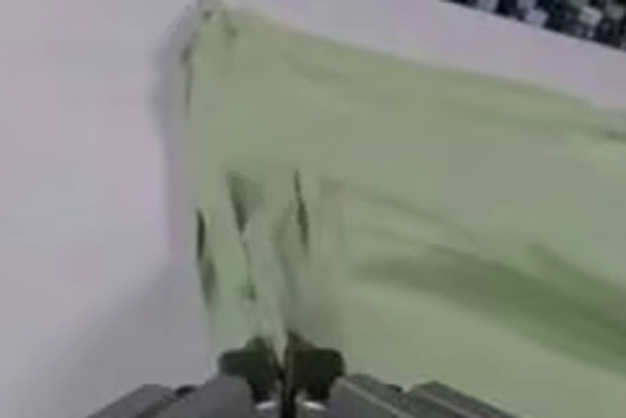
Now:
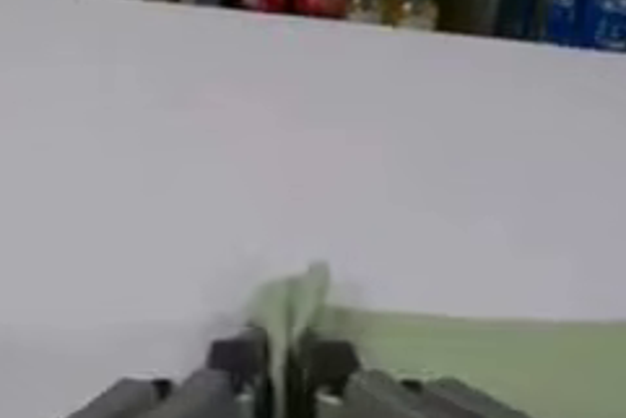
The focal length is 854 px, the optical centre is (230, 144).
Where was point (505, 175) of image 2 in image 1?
[373, 49]
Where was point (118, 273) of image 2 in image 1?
[135, 47]
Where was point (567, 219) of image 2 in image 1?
[403, 75]
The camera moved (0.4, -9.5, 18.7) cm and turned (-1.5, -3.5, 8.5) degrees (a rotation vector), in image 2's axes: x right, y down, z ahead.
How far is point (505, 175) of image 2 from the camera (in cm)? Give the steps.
Match in image 1: (373, 49)
Lens distortion: small
With the camera's turn undone = (373, 49) rotated by (1.5, 3.5, -8.5) degrees = (410, 1)
Shift in y = 1 − 175 = -174 px
Pixels from centre = 1 − 144 = -143 px
Depth = (focal length × move down − pixels from centre × move ahead) / shift = (854 × (-9.5) − (-143) × 18.7) / (-174) = (-8113 − (-2674.1)) / (-174) = -5438.9 / (-174) = 31.3 cm
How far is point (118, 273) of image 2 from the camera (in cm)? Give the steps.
Match in image 1: (135, 47)
Lens distortion: small
With the camera's turn undone = (135, 47) rotated by (1.5, 3.5, -8.5) degrees = (172, 36)
Shift in y = 36 − 273 = -237 px
Pixels from centre = 36 − 144 = -108 px
Depth = (focal length × move down − pixels from centre × move ahead) / shift = (854 × (-9.5) − (-108) × 18.7) / (-237) = (-8113 − (-2019.6)) / (-237) = -6093.4 / (-237) = 25.7 cm
